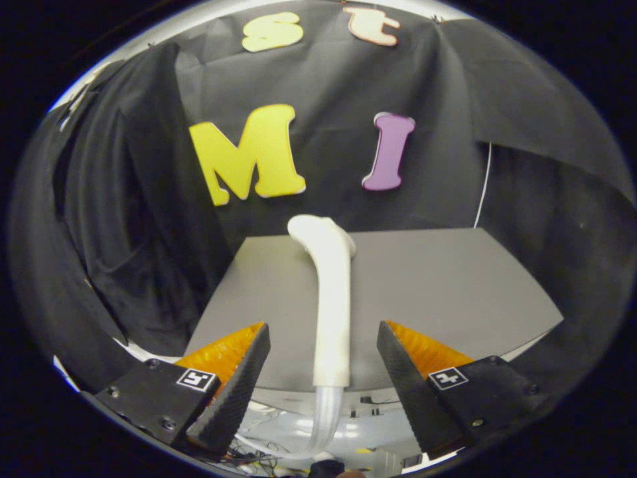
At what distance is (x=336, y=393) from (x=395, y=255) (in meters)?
0.237

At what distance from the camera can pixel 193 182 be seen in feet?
0.773

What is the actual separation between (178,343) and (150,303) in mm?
97

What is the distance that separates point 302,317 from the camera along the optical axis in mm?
219

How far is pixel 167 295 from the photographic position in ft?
0.753

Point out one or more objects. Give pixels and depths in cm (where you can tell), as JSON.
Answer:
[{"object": "white garment steamer", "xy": [330, 299], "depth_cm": 19.7}, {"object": "grey table", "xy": [446, 292], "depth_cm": 22.2}, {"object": "thin white cord", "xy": [485, 185]}, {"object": "clear hose", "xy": [326, 418]}, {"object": "dark garment", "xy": [121, 219]}]

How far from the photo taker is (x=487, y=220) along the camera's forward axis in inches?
24.36

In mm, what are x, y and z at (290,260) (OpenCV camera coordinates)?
(-43, 37, 322)

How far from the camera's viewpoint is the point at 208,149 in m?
0.549

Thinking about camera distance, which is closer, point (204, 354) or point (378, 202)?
point (204, 354)

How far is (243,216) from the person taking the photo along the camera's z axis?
68.9 centimetres

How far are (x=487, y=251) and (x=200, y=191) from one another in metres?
0.466

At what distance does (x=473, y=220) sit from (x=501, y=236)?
164mm

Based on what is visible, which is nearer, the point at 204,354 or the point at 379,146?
the point at 204,354

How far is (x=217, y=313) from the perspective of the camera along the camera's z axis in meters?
0.232

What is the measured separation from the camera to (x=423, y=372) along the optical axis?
0.069 meters

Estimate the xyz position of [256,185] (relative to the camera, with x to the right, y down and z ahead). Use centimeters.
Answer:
(-19.4, -19.1, 63.0)

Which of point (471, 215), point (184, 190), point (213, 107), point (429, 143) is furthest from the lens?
point (471, 215)
